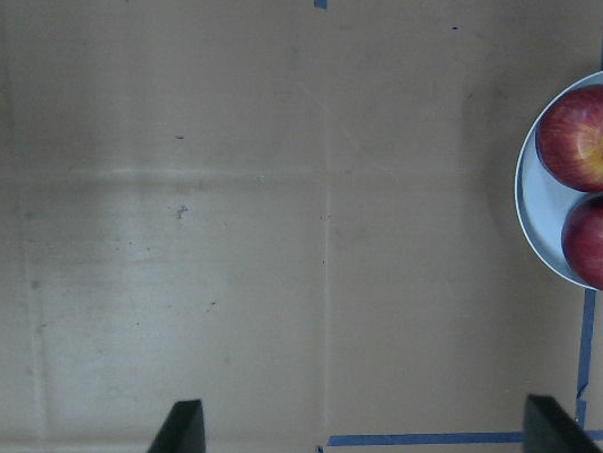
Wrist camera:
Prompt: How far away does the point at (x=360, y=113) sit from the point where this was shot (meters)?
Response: 0.427 m

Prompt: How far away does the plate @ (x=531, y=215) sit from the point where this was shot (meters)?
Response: 0.428 m

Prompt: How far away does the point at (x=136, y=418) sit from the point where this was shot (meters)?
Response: 0.468 m

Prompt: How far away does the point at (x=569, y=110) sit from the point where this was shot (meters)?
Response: 0.367 m

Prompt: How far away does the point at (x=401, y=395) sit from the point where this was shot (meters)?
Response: 0.465 m

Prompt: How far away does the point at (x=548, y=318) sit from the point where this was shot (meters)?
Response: 0.454 m

